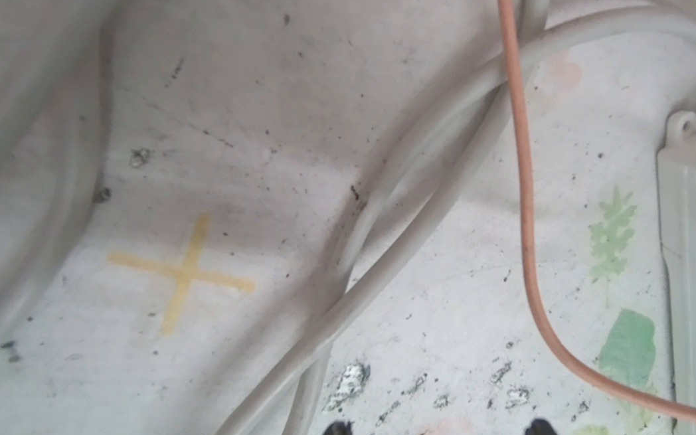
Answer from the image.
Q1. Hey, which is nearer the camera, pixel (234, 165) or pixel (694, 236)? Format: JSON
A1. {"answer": "pixel (234, 165)"}

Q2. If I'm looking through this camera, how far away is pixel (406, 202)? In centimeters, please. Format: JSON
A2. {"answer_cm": 13.1}

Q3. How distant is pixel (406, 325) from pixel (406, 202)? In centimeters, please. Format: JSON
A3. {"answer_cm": 3.9}

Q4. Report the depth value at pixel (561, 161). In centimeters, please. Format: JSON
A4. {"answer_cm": 13.7}

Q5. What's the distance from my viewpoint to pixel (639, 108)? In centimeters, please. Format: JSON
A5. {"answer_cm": 13.6}

